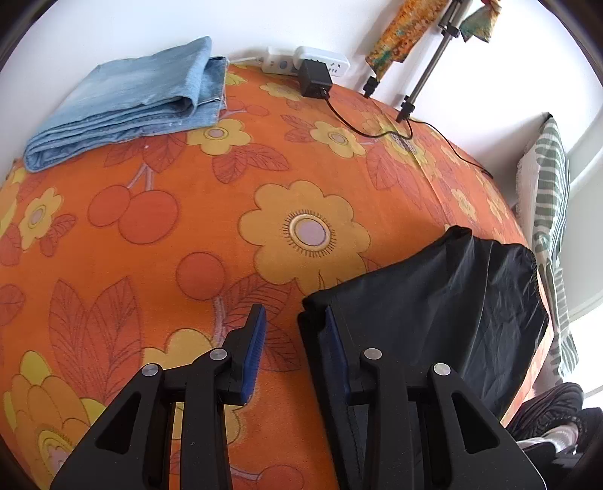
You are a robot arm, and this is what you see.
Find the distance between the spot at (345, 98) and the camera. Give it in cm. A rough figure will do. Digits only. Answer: 36
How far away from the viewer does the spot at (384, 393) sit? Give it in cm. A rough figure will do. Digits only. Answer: 6
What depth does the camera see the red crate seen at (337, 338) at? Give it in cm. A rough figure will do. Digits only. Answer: not in frame
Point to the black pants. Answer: (433, 313)
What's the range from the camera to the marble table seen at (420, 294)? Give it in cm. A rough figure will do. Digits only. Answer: not in this picture
